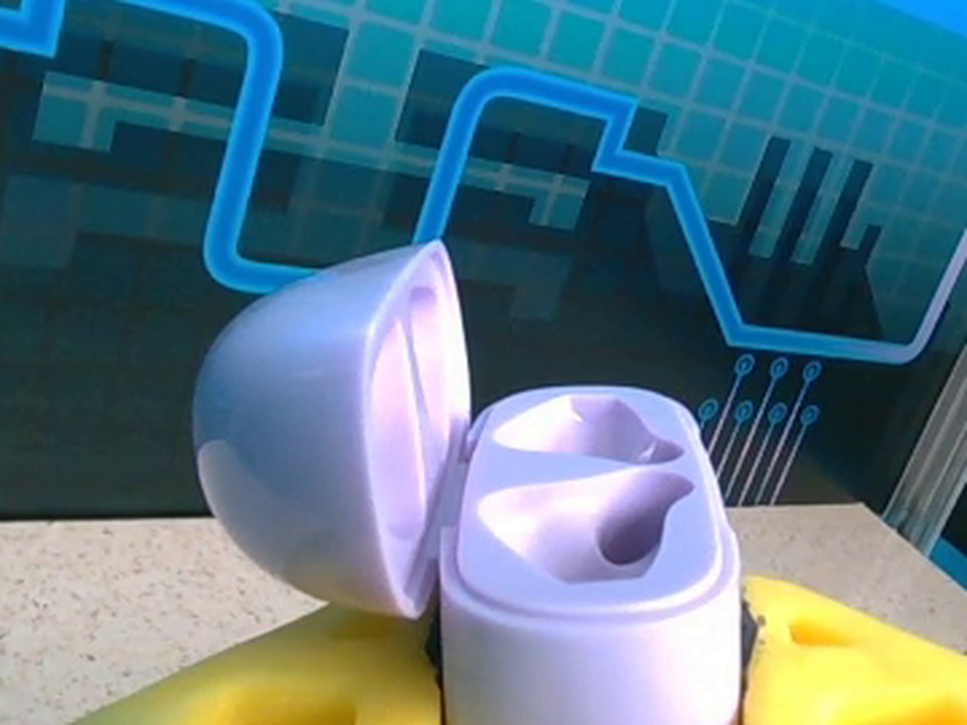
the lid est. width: 0.022 meters
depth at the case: 0.080 meters
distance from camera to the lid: 0.074 meters
